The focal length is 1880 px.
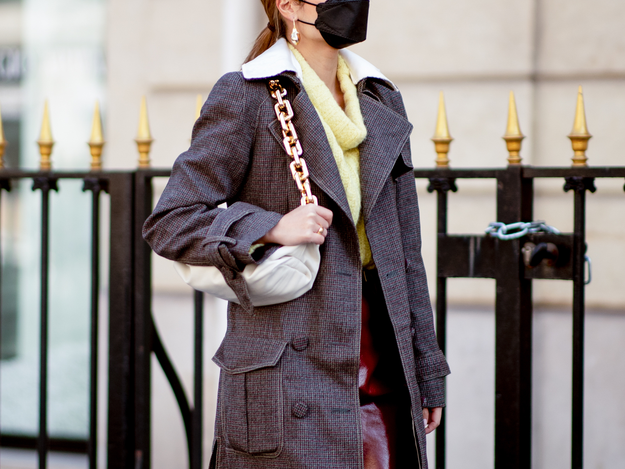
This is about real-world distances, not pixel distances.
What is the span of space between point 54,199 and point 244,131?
25.0 ft

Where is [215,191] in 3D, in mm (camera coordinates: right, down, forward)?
(-232, -102, 4484)

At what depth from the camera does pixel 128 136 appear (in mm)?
10112

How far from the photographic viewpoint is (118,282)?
6.92 m

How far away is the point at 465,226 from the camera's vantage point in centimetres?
921

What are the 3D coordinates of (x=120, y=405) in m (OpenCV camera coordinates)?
(-0.71, 0.63, 6.90)

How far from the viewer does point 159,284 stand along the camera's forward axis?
996cm

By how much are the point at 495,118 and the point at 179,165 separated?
15.9 ft

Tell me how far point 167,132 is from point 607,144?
242 cm

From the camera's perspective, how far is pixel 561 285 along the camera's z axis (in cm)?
889

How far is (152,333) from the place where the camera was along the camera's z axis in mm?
6948

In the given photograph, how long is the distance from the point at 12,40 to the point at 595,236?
4.85m

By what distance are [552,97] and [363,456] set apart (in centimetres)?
490

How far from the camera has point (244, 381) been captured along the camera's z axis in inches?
175

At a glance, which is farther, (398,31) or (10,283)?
(10,283)

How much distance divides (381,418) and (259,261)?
2.04ft

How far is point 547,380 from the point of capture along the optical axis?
8947 millimetres

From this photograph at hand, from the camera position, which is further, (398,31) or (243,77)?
(398,31)

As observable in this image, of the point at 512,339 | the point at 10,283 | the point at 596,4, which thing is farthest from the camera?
the point at 10,283

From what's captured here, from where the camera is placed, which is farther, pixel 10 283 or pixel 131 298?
pixel 10 283

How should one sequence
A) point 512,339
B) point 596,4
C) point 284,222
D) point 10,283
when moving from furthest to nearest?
1. point 10,283
2. point 596,4
3. point 512,339
4. point 284,222

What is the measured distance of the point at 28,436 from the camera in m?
11.5

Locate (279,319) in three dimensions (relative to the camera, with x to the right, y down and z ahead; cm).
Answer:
(-8, 20, 447)
